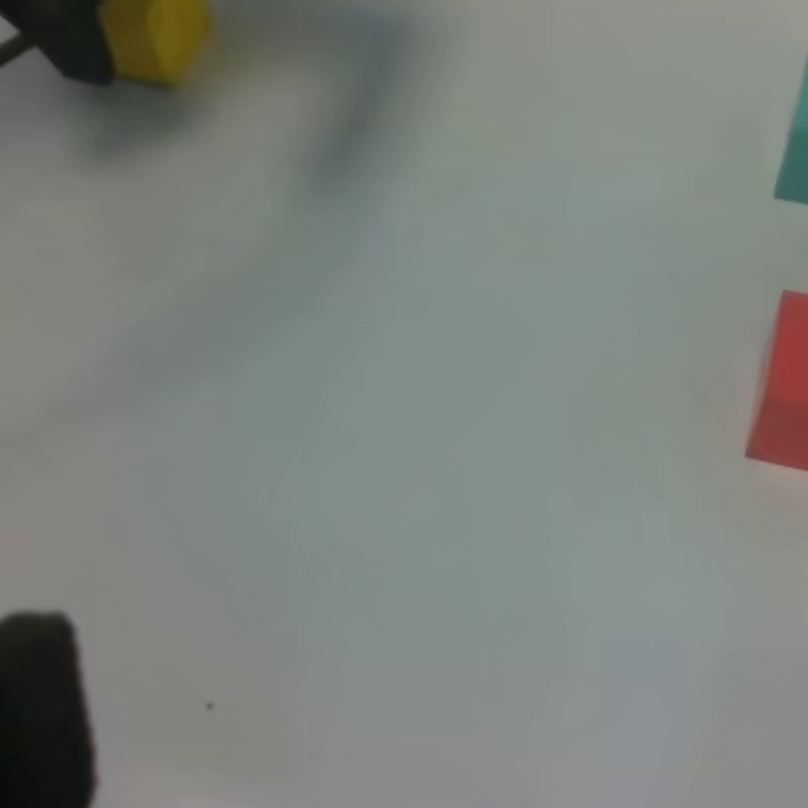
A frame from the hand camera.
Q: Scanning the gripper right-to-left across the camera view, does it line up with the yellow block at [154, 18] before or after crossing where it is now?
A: after
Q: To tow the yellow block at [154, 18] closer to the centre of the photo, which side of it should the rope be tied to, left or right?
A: right
